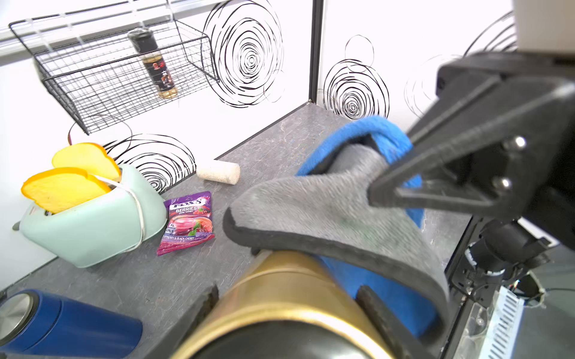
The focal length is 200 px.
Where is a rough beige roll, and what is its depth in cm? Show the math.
Location: (212, 170)
Endpoints: (196, 167), (239, 174)
Size in pixels = √((239 − 196)² + (174 − 167)²) = 44 px
Actual size ≈ 13.6 cm
Distance = focal length × actual size ÷ size in pixels = 200 × 13.6 ÷ 44 = 61.8 cm
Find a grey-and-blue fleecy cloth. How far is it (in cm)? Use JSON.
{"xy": [310, 212], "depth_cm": 11.4}
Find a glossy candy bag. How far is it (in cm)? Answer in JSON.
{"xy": [190, 227], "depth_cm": 52.2}
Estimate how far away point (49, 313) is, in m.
0.263
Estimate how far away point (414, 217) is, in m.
0.122
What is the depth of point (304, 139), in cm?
78.2
